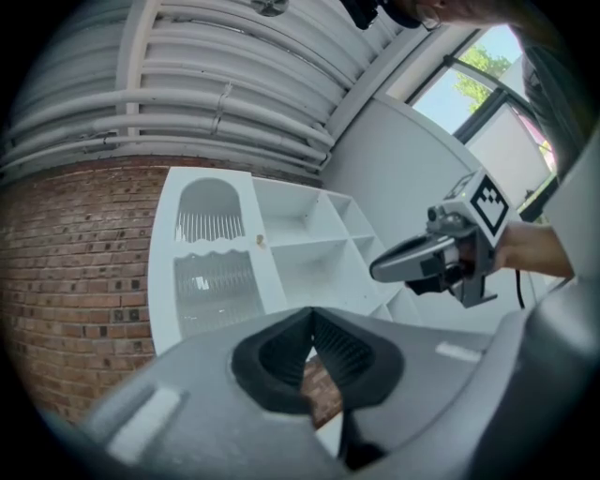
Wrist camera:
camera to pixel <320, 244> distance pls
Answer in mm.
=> 563mm
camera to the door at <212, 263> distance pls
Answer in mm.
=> 306mm
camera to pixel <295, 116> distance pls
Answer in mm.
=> 1154mm
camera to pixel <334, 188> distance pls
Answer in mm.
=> 1435mm
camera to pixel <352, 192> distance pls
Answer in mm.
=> 1260mm
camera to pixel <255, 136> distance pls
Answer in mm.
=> 859mm
